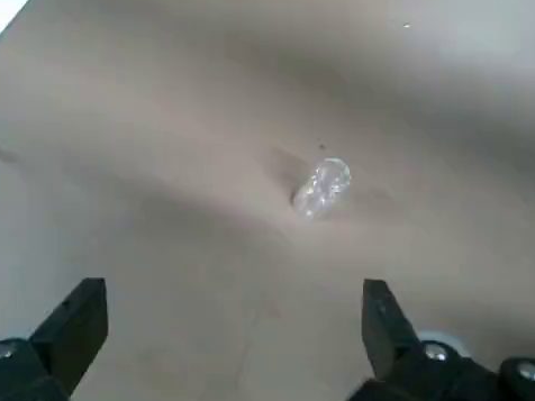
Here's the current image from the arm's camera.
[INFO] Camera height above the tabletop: 34 centimetres
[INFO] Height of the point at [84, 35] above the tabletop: 0 centimetres
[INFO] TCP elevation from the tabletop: 17 centimetres
